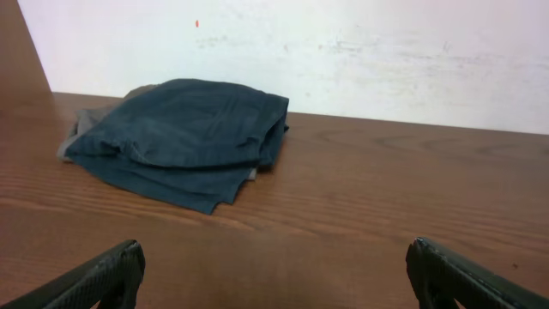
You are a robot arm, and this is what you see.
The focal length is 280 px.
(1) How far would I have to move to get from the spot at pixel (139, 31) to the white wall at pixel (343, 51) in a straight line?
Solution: 0.388 m
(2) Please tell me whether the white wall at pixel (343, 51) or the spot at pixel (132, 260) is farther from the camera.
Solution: The white wall at pixel (343, 51)
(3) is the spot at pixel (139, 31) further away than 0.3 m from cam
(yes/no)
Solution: Yes
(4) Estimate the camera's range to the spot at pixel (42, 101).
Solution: 0.571 m
